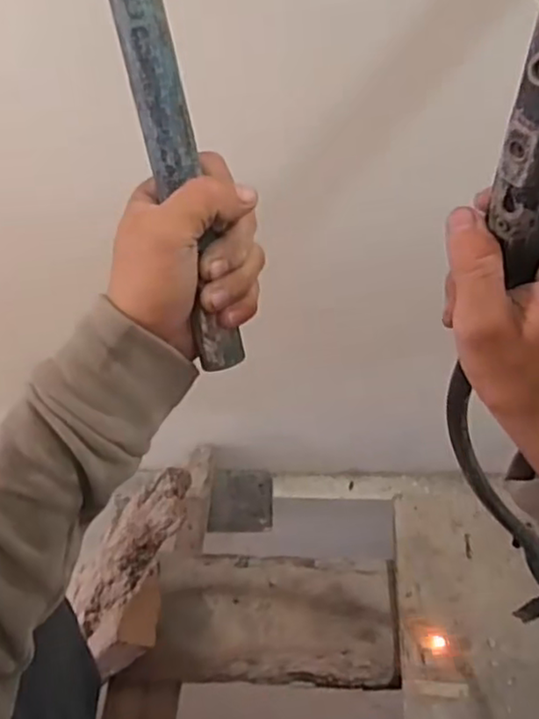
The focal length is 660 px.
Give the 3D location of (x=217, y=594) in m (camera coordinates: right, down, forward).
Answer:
(-0.059, 0.263, 0.763)

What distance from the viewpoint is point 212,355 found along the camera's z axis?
0.377 m

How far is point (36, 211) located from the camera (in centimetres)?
83.8

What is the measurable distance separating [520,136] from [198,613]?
64.1 cm

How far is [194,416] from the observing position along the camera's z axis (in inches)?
36.96

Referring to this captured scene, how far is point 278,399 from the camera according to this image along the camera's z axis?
93.9cm

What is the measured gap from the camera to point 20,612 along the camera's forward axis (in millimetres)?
354

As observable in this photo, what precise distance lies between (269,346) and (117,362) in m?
0.566

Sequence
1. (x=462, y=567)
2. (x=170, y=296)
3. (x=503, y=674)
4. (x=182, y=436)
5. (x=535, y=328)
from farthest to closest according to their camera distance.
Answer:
1. (x=182, y=436)
2. (x=462, y=567)
3. (x=503, y=674)
4. (x=170, y=296)
5. (x=535, y=328)

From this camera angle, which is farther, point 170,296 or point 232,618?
point 232,618

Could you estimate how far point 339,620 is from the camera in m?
0.755

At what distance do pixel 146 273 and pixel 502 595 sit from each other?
2.043 ft

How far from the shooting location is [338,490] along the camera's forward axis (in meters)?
0.971

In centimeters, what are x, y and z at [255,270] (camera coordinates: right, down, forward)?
(-0.7, -5.2, 37.1)

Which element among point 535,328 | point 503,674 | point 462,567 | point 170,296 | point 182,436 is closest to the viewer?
point 535,328

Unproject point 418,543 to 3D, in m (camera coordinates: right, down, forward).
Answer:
(0.174, 0.211, 0.778)

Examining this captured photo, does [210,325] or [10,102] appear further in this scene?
[10,102]

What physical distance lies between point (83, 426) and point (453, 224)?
217 millimetres

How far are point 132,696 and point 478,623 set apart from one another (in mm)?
387

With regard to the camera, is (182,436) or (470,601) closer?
(470,601)

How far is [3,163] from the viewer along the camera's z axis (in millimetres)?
797

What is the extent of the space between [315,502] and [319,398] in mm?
157

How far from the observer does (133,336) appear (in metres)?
0.346
